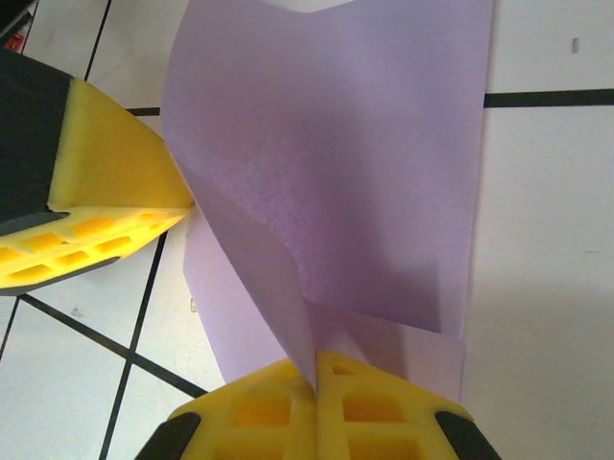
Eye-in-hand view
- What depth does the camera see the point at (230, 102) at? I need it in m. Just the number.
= 0.146
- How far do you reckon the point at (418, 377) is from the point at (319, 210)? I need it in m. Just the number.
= 0.053
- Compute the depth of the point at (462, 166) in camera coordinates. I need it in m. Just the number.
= 0.096
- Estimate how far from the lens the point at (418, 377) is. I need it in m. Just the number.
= 0.091
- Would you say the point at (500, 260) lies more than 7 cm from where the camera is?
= yes
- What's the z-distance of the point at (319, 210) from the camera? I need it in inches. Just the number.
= 4.5
